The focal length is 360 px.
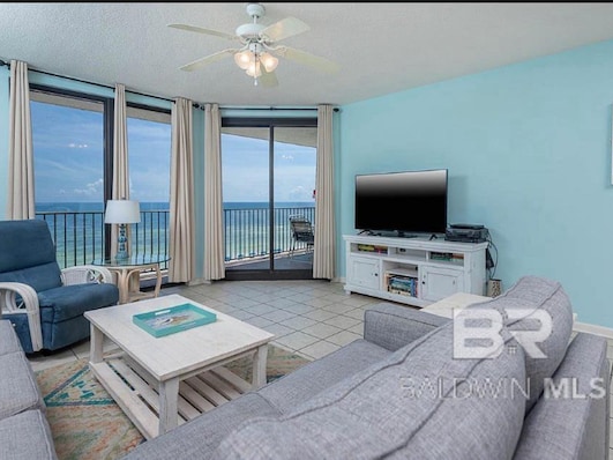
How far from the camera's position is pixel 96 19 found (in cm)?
258

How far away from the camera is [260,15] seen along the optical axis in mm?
2414

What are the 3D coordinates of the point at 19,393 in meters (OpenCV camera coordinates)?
(-1.01, 0.58, 1.28)

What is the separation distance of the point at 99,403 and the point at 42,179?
11.7 feet

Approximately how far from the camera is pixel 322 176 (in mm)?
4844

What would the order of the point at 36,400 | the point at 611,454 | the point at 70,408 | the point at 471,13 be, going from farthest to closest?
the point at 471,13 > the point at 70,408 > the point at 611,454 > the point at 36,400

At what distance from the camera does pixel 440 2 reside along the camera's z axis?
2273 millimetres

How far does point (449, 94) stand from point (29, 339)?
4291mm

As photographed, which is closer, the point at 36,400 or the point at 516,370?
the point at 516,370

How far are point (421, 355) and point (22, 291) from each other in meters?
2.78

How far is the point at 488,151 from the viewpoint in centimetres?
354

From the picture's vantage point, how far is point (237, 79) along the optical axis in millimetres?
3800

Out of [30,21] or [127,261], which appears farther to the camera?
[127,261]

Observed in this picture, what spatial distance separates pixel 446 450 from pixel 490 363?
253 millimetres

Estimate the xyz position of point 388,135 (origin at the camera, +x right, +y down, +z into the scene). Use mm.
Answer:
(1017, -1162, 4373)

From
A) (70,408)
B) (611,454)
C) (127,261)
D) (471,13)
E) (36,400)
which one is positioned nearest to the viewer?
(36,400)

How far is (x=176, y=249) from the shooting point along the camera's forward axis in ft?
15.0

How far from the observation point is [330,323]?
3.28 m

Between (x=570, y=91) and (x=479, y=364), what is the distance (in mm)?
3363

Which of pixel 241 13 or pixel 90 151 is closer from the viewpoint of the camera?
pixel 241 13

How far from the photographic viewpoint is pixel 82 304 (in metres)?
2.64

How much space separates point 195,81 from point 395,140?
2381mm

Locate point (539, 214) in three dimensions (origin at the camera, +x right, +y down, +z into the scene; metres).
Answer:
(2.14, -0.14, 3.22)
